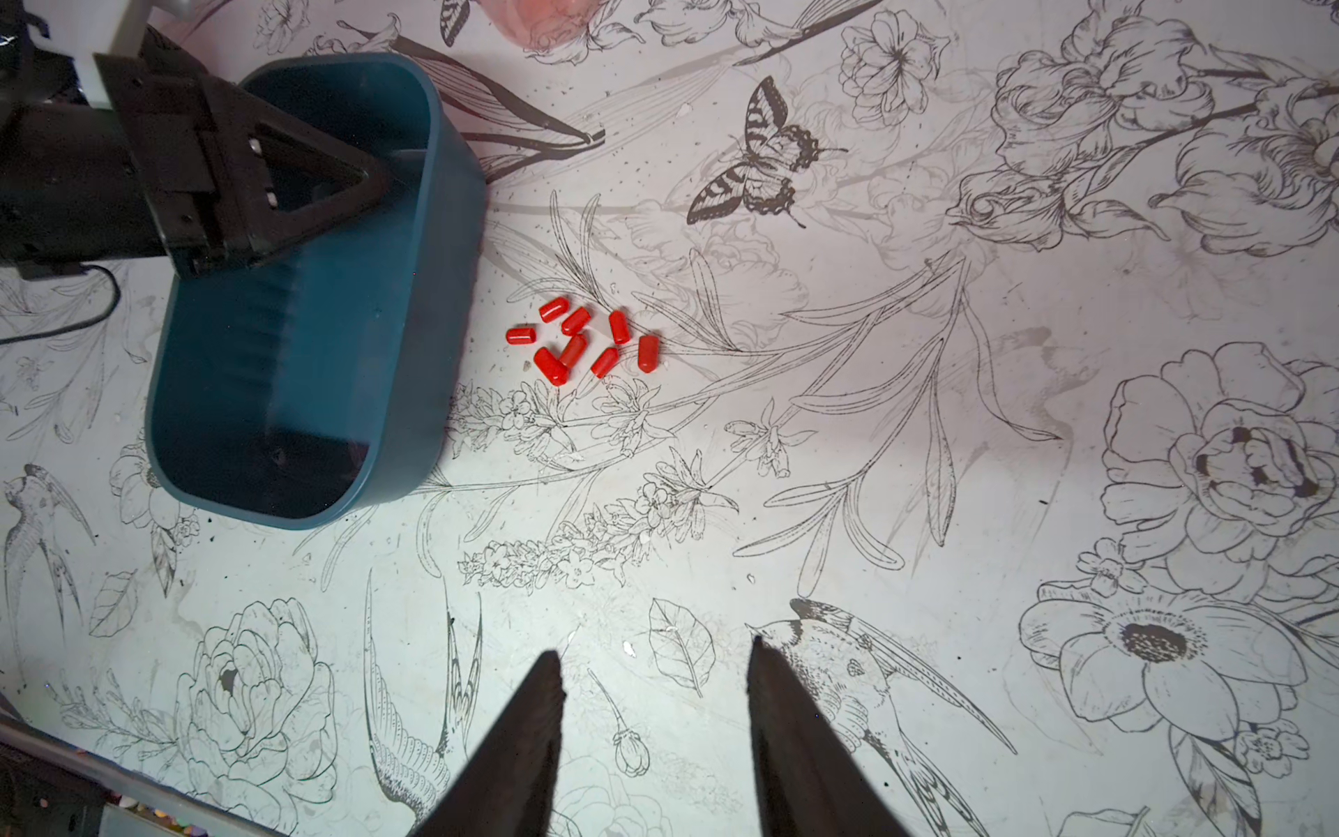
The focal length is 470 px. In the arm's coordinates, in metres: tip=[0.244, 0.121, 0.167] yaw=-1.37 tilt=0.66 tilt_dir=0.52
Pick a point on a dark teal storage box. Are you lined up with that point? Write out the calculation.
Dark teal storage box: pixel (309, 350)
Where the gripper would land if it went straight down: (732, 563)
Offset right in the image ≈ -0.291 m
Offset up in the image ≈ 0.123 m
Image right, in the arm's axes = (cos(yaw), sin(yaw)) = (cos(-1.37), sin(-1.37)) = (0.199, -0.980)
Image up, in the arm's axes = (-sin(yaw), cos(yaw)) = (0.980, 0.199)
Move = offset right × image right + offset up × image up = -0.291 × (0.199, -0.980) + 0.123 × (0.980, 0.199) = (0.063, 0.310) m
New position = tip + move = (0.244, 0.121) + (0.063, 0.310) = (0.307, 0.431) m
Length of the move = √(0.063² + 0.310²) = 0.316 m
Lined up (within 0.02 m)? 0.316 ≥ 0.02, so no
